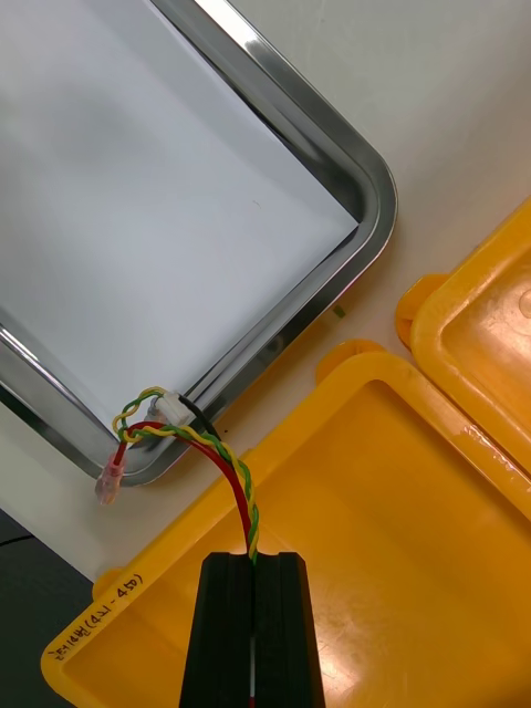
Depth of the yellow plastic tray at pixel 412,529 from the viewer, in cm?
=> 30.7 centimetres
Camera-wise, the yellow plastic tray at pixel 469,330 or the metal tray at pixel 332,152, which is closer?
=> The metal tray
